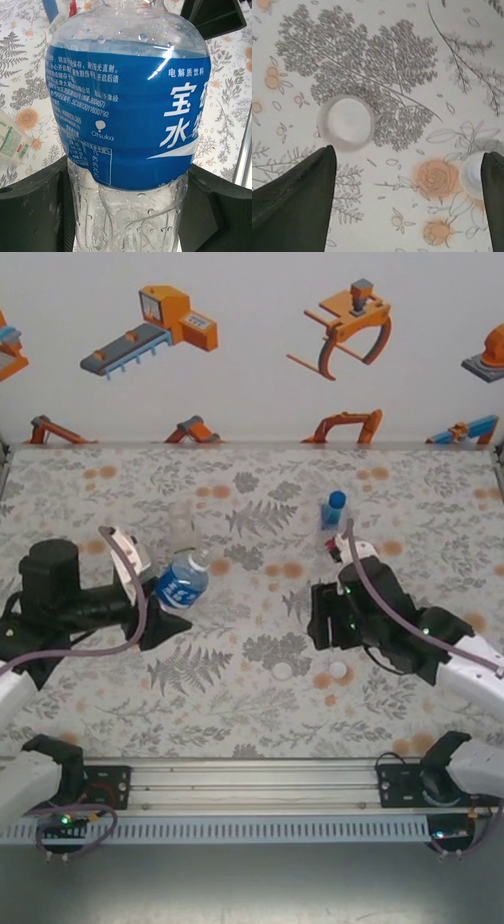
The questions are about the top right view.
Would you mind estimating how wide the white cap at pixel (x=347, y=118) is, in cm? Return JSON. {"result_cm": 4}
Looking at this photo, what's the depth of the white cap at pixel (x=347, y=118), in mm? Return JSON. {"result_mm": 284}
